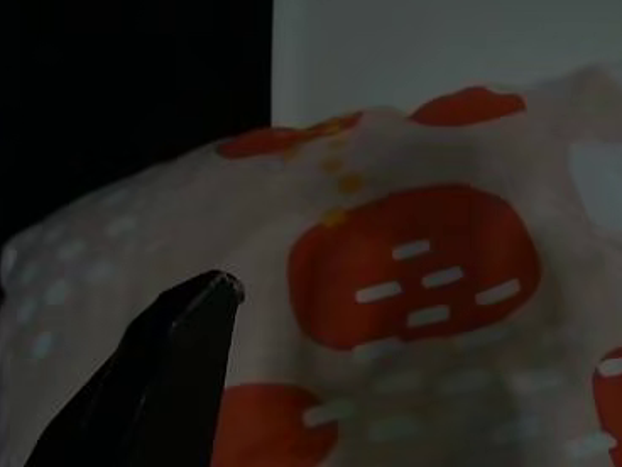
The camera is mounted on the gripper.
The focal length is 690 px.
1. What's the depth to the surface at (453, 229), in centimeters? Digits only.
26
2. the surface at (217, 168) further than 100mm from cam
Yes.
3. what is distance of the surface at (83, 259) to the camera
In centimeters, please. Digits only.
30
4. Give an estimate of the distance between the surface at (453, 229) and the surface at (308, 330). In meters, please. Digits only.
0.07
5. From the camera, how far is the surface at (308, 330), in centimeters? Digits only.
24
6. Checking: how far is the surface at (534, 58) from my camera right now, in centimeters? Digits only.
37
